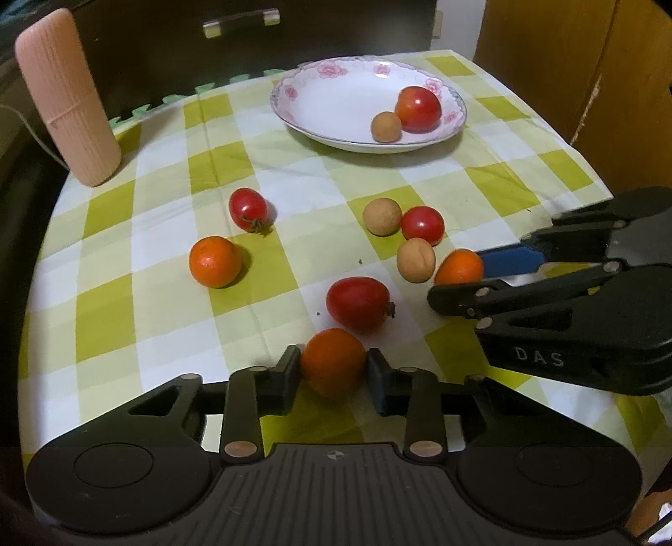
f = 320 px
[request] Sweeping the pink ribbed cylinder at (85,133) away from the orange at (334,357) means moving it which way in the image, right or left?
[reply] Left
[request] If you swept your gaze across the photo from one side edge to the other, which edge, right or left, should you start from to reach the pink ribbed cylinder at (85,133) as early as possible?
[reply] Left
